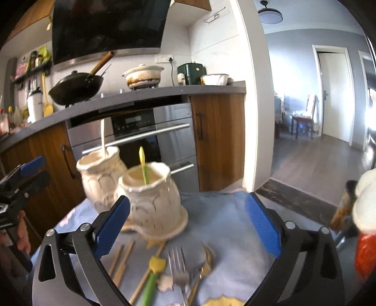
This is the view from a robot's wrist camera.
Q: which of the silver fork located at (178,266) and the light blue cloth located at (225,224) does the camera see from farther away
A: The light blue cloth
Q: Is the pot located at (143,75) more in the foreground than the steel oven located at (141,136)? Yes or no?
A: No
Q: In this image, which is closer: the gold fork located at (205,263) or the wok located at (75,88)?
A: The gold fork
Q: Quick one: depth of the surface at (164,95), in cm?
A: 59.6 cm
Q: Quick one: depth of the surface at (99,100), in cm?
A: 45.8 cm
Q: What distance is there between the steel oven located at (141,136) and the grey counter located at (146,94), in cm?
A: 18.1 cm
